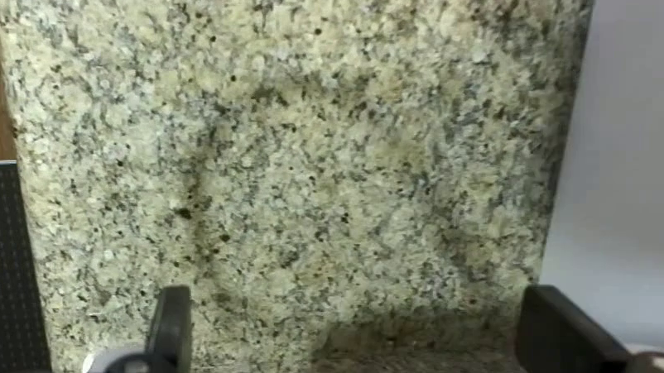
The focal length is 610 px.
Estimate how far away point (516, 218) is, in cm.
54.8
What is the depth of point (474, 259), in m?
0.56
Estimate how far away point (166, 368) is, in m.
0.12
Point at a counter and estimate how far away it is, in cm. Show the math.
Location: (291, 200)
Edge pixels: (24, 200), (550, 200)
Size in pixels = 550 - 24 = 526 px
True size: about 45.6 cm
Depth = focal length * true size / size in pixels = 610 * 45.6 / 526 = 52.9 cm
